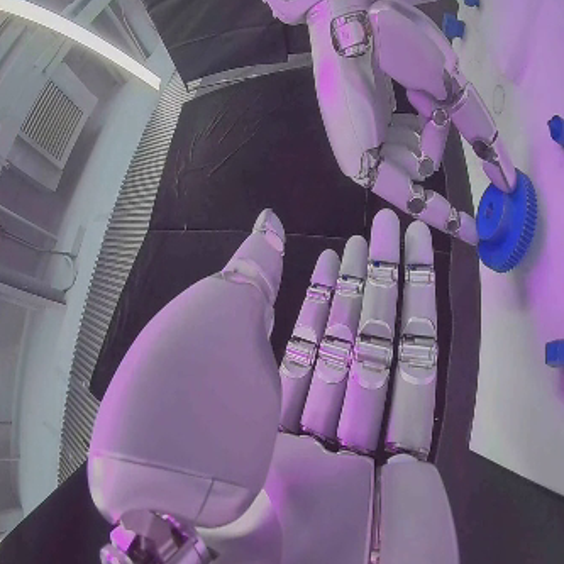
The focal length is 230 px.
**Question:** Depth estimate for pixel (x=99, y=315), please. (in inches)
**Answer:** It's roughly 38.2 in from the lens.

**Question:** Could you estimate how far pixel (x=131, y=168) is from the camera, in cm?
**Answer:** 118.7 cm or so.

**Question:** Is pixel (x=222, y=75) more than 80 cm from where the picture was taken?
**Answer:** Yes.

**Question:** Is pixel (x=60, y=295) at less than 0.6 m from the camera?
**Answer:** No.

